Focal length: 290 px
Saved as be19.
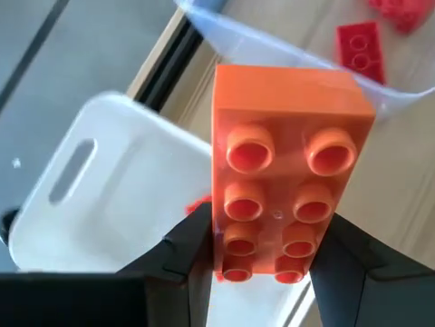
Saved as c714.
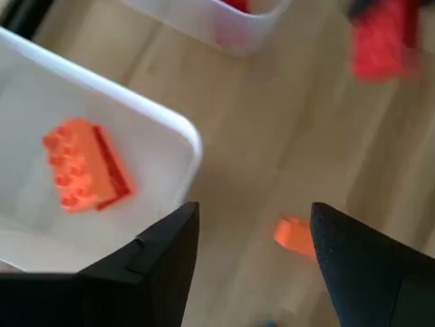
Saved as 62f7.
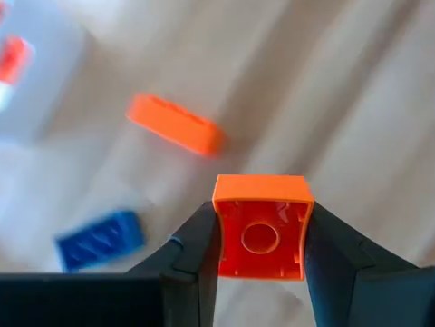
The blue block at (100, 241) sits 22.7 centimetres from the camera.
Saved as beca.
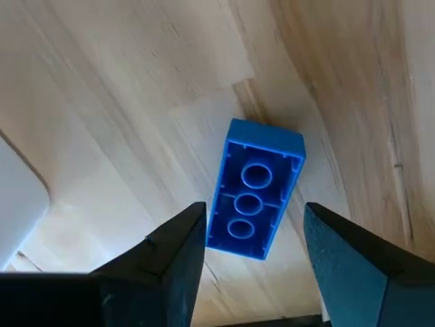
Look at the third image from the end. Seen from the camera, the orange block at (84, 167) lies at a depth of 20.7 centimetres.
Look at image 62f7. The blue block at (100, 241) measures 3.4 centimetres across.
